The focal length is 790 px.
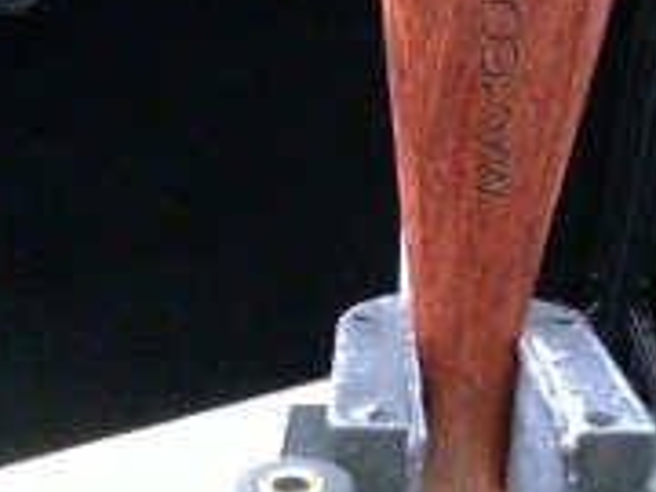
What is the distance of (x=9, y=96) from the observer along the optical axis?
3.380 feet

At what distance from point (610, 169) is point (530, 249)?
4.461 ft

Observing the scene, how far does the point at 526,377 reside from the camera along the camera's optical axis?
86 millimetres

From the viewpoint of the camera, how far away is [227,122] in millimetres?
1153

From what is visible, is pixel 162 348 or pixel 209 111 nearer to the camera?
pixel 209 111

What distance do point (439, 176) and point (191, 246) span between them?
1133 millimetres

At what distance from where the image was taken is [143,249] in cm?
117.0

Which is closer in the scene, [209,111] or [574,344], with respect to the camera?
[574,344]

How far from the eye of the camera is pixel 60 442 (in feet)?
4.02

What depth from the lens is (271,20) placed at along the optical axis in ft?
3.69

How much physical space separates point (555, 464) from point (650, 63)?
1.30 metres

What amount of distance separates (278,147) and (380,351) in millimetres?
1120

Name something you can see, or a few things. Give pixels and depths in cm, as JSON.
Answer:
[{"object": "handle", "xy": [501, 85], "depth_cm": 7.9}]

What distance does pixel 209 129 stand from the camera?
114.6cm

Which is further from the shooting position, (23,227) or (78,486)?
(23,227)

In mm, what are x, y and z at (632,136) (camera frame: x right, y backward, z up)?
(507, -1300, 181)

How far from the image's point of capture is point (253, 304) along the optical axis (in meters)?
1.27

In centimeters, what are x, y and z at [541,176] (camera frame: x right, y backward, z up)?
(2.2, -8.3, 0.7)
